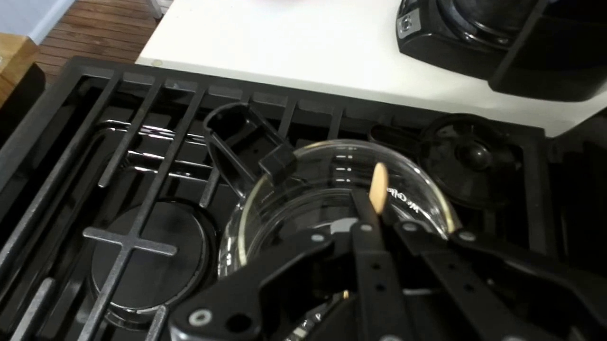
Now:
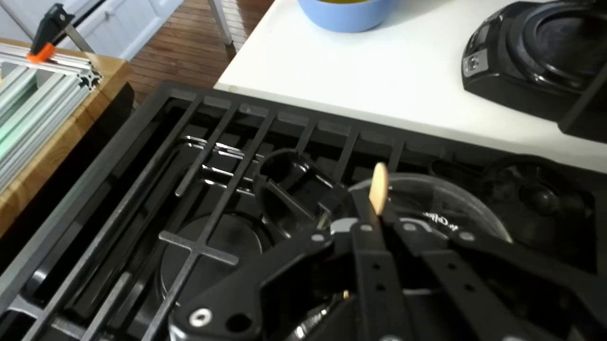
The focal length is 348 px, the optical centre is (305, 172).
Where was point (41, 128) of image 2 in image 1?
out of view
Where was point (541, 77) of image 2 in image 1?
[471, 35]
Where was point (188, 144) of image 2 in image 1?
[111, 128]
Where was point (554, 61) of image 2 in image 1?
[481, 19]
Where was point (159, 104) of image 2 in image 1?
[71, 84]
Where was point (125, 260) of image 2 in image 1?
[52, 260]
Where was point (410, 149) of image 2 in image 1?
[349, 116]
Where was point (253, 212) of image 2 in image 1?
[192, 196]
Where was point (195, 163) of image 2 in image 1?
[119, 149]
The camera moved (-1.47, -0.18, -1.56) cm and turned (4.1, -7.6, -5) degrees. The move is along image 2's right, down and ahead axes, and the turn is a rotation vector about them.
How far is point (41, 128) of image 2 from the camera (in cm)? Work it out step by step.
In image 1: out of view, so can't triangulate
Depth by eye ≈ 50.0 cm
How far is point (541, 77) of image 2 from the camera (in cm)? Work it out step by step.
In image 1: (471, 35)
Lens distortion: small
Without the rotation = (471, 35) rotated by (-4.1, 7.6, 5) degrees = (538, 71)
Disparity in y = 71 - 77 = -6 px, too small to triangulate
Depth by eye ≈ 38.5 cm
